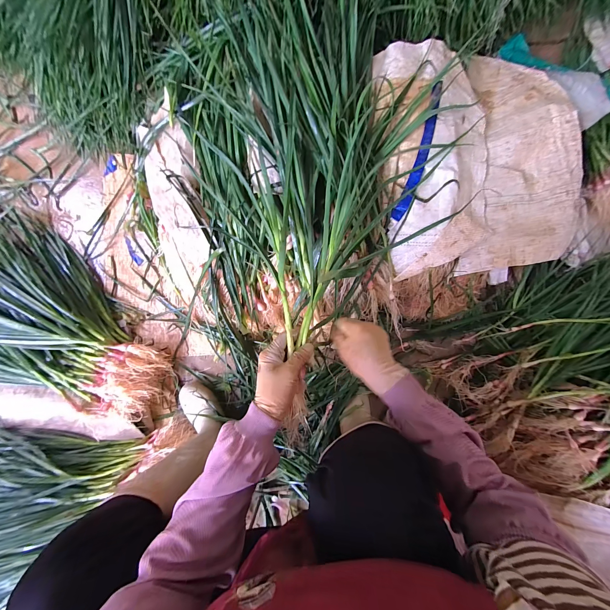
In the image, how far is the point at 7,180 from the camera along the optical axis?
2.639 ft

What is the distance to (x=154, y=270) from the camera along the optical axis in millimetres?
741

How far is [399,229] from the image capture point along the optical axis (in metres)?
0.49

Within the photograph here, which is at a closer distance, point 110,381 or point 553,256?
point 553,256

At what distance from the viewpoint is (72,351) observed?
2.192ft

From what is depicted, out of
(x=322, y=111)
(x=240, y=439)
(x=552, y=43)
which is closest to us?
(x=240, y=439)

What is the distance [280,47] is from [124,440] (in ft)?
3.03

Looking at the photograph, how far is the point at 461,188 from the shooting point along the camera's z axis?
1.619 feet

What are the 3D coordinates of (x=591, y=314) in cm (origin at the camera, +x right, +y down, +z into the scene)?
(62.0, 2.0, 56.4)

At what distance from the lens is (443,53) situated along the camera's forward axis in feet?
1.68

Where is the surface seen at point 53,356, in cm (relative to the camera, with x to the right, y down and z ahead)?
(-63.5, 12.9, 65.7)

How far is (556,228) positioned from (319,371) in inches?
23.08

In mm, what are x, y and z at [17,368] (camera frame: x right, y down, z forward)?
(-722, 158, 653)

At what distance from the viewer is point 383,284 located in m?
0.51

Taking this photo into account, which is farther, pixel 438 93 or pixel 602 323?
pixel 602 323

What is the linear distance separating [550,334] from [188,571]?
784 mm

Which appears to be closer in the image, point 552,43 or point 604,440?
point 604,440

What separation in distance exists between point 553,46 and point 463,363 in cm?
95.0

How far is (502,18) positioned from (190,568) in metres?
1.21

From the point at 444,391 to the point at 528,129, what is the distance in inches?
23.46

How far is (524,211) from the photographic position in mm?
533

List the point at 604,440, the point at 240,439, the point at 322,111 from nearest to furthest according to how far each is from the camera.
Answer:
the point at 240,439 → the point at 322,111 → the point at 604,440

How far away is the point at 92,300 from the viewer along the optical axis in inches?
28.62
